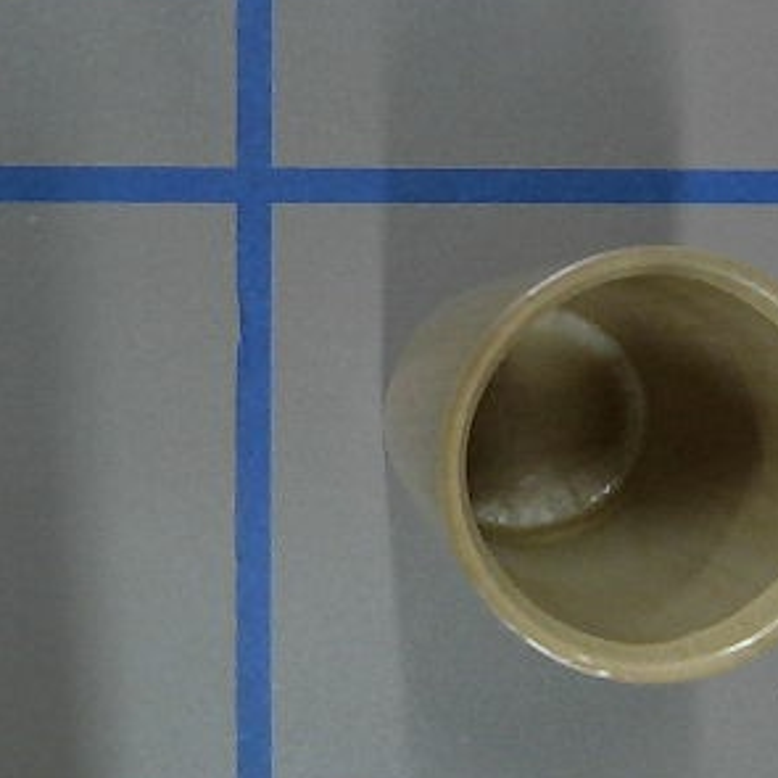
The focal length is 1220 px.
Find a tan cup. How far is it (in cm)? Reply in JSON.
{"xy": [652, 462], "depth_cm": 33.6}
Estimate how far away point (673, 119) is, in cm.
35.1
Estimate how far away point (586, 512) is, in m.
0.343
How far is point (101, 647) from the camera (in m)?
0.344
